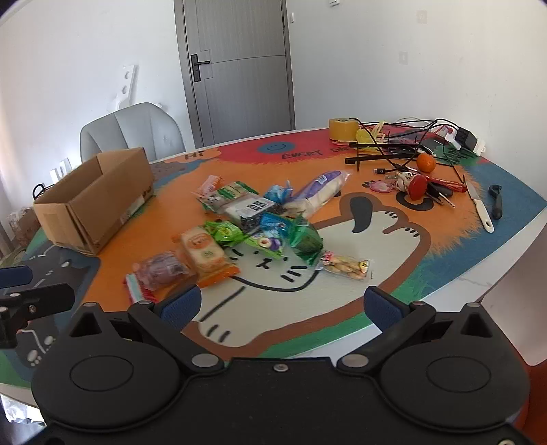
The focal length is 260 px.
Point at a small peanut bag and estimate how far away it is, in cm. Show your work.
Location: (347, 266)
Opposite edges: (320, 260), (367, 271)
Size in the image = √((367 - 320)² + (271 - 260)²) = 48 px
True size ≈ 5.0 cm
Distance = focal length × true size / size in the image = 260 × 5.0 / 48 = 27.1 cm
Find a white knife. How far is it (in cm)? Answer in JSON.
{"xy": [480, 208], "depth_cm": 33.4}
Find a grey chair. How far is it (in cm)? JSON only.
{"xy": [133, 126], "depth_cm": 91.5}
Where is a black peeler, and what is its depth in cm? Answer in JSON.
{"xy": [497, 205], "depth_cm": 32.0}
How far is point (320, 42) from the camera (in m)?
1.24
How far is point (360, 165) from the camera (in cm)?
48.9
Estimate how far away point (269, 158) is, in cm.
54.8
